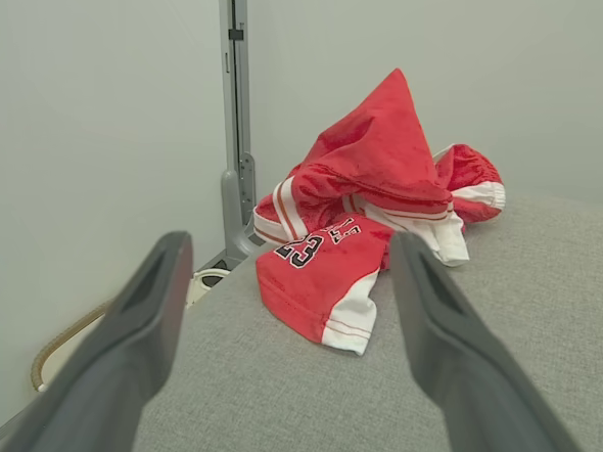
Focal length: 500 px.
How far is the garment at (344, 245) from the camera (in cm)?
38.6
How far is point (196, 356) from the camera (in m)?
0.342
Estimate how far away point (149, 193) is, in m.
0.777
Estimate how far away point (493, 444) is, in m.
0.063
